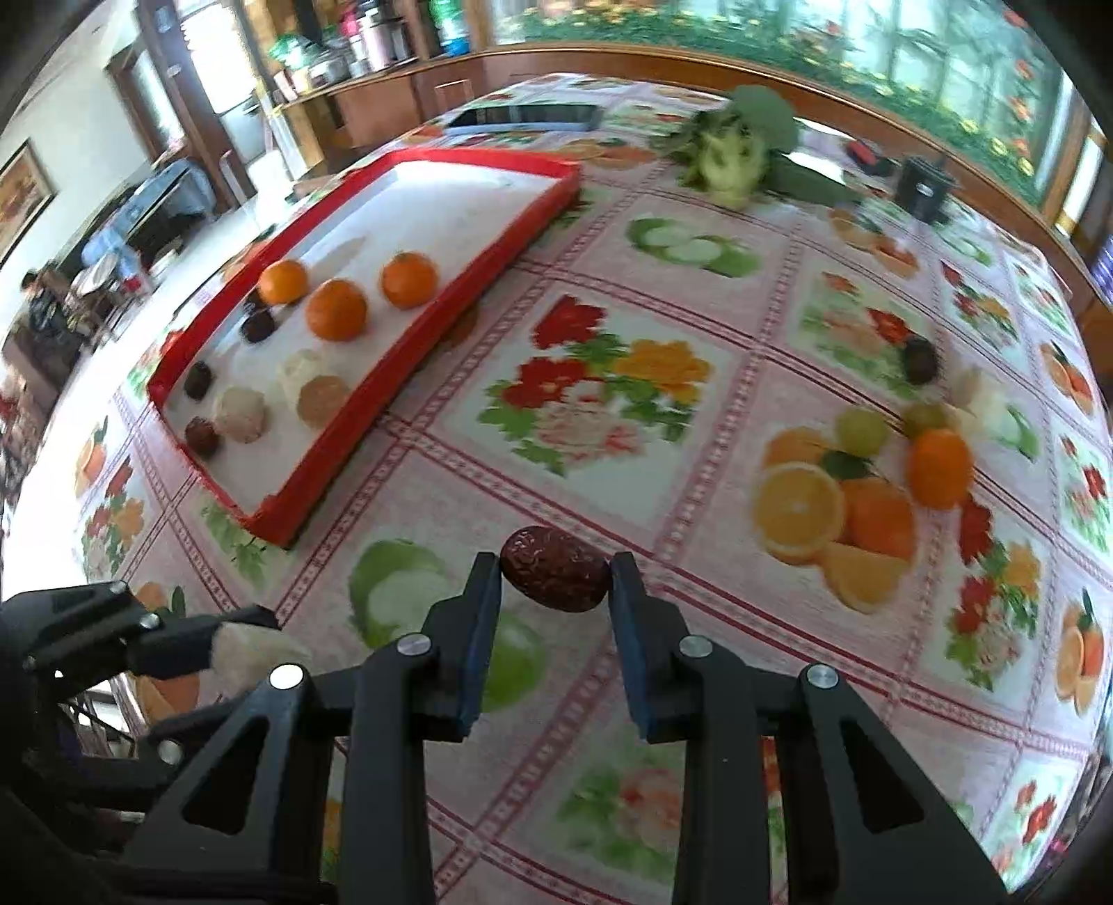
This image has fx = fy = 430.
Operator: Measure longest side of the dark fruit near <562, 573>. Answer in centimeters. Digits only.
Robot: 3.1
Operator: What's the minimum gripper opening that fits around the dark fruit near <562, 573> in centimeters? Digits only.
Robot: 2.1
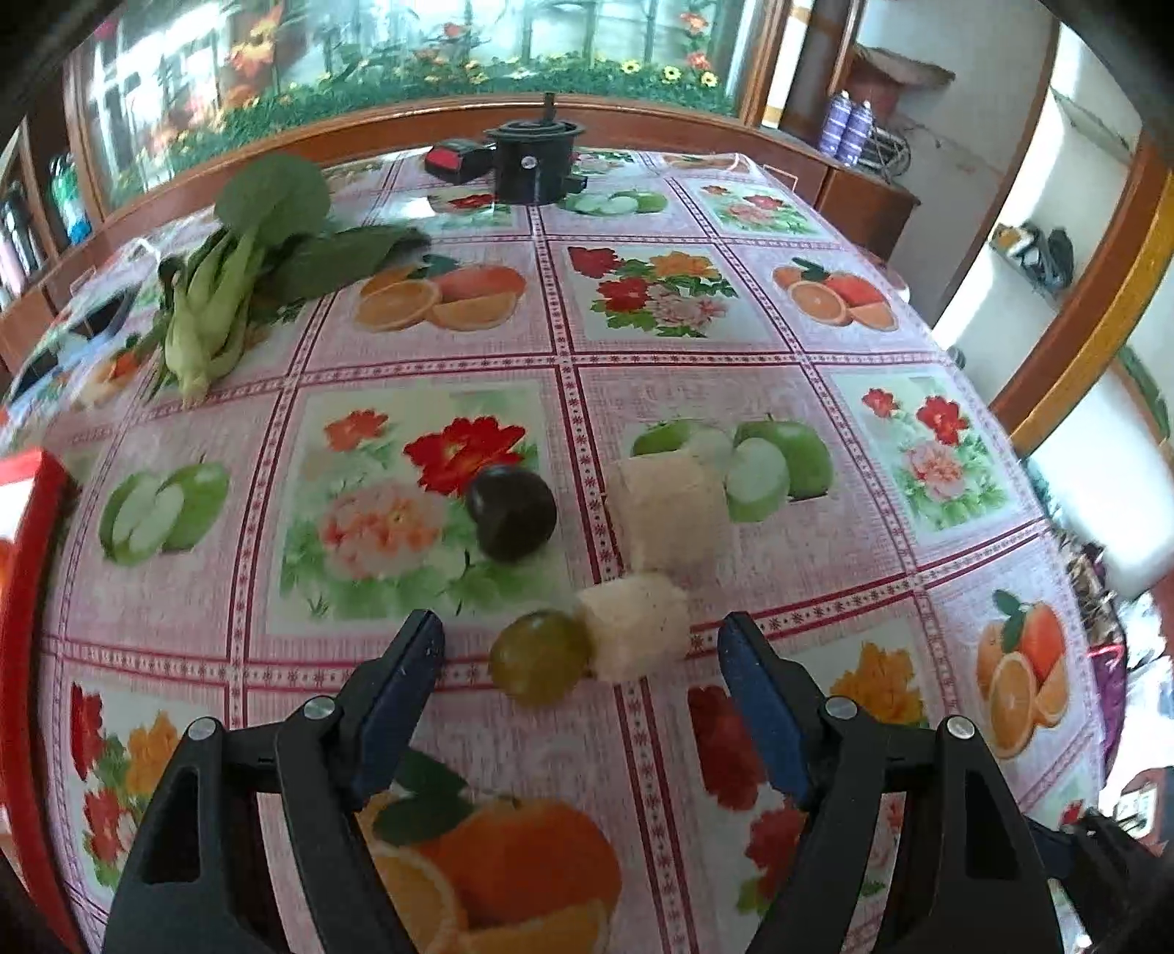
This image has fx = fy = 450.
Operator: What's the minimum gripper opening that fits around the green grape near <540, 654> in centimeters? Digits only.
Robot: 2.2
